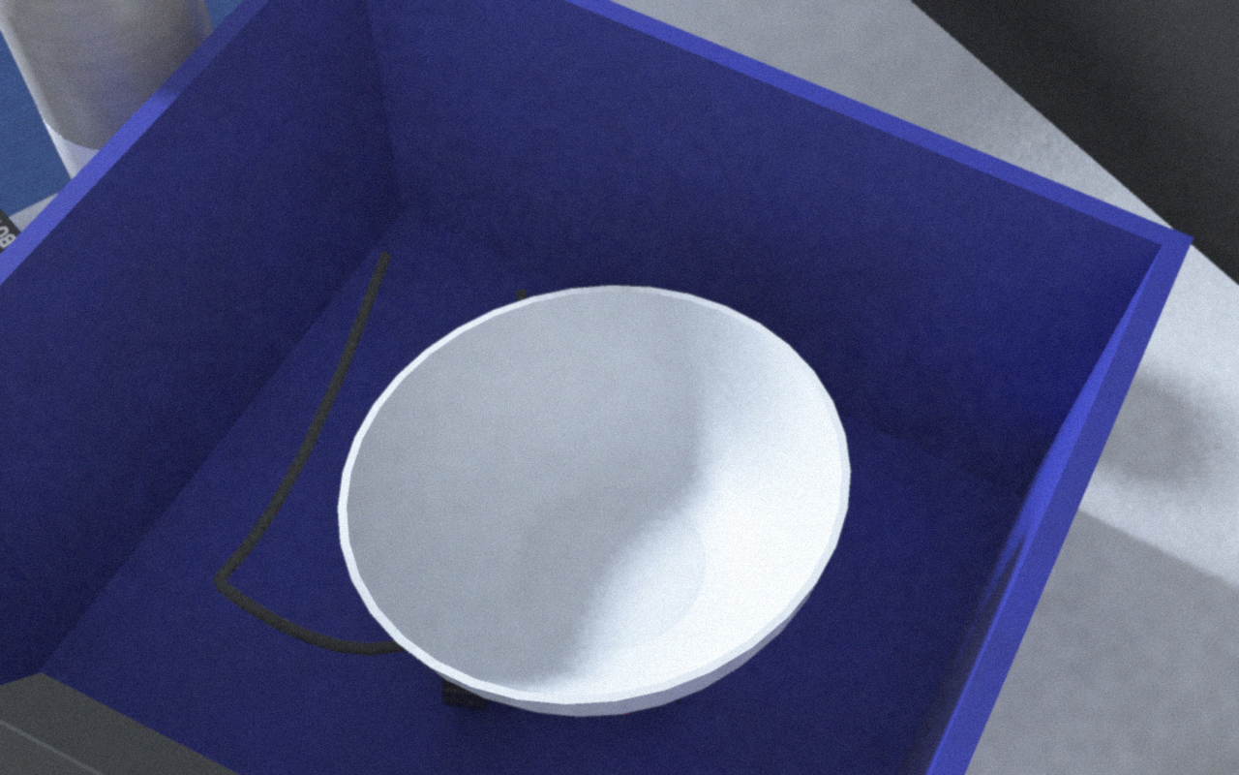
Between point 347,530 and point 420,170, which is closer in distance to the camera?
point 347,530

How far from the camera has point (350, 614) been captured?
71.9cm

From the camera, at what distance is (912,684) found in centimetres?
70.6

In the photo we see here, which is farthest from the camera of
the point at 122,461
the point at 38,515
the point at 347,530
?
the point at 122,461

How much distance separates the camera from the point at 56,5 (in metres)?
0.601

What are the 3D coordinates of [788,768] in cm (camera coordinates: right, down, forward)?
(7.9, 17.8, 68.4)

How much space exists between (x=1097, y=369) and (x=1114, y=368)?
0.254 ft

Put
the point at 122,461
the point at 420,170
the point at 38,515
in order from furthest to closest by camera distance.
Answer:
the point at 420,170
the point at 122,461
the point at 38,515

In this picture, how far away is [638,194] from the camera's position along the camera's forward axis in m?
0.721

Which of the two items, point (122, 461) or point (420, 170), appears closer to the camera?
point (122, 461)

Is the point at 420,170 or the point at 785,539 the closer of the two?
the point at 785,539

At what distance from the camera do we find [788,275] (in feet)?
2.335

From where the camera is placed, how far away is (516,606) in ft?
1.874

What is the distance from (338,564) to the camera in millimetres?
733

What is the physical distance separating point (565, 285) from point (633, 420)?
0.753 feet

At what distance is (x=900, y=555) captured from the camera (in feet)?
2.431

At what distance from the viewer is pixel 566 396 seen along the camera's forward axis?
0.608 meters

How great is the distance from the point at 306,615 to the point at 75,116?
258mm

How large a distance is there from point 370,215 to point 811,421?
35.2 cm

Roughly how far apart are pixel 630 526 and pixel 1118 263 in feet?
0.736

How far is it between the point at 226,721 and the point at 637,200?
0.319 metres

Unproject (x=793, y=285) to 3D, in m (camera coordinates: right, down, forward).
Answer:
(0.085, -0.050, 0.716)

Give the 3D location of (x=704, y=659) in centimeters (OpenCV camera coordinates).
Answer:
(3.1, 9.9, 53.5)
